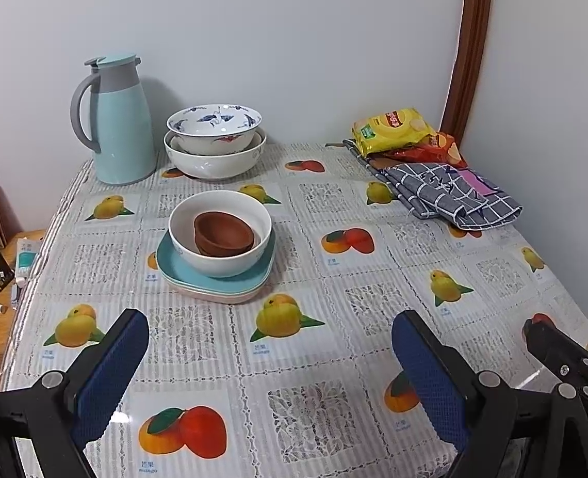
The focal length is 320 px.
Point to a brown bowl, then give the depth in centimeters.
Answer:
[223, 232], 38.2 centimeters

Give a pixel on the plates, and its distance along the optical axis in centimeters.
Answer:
[219,283], 35.9 centimeters

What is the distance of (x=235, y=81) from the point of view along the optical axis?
608 mm

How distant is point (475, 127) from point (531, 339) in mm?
638

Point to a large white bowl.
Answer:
(215, 163)

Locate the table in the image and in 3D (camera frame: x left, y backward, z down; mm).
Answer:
(507, 279), at (-356, -439, 70)

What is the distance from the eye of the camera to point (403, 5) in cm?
58.2

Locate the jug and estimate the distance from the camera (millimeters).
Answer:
(118,120), 454 millimeters

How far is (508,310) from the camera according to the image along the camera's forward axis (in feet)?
1.287

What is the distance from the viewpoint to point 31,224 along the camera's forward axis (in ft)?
2.077

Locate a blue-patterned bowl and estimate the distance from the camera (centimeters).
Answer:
(213,127), 61.9 centimeters

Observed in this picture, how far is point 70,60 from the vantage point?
1.480 feet

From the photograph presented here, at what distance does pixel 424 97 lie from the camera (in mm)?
765

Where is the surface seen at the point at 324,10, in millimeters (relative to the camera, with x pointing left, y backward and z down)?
(-77, -555, -492)

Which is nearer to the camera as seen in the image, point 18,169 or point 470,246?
point 470,246

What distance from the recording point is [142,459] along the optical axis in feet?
0.687

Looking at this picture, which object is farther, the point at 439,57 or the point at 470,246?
the point at 439,57

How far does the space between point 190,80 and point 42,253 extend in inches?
17.49

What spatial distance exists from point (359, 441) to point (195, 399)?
0.532 ft

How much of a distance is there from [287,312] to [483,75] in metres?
0.814

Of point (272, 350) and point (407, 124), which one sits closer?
point (272, 350)

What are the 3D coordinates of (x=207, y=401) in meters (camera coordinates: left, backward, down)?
(0.080, -0.268, 0.157)

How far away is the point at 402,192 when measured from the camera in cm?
56.5
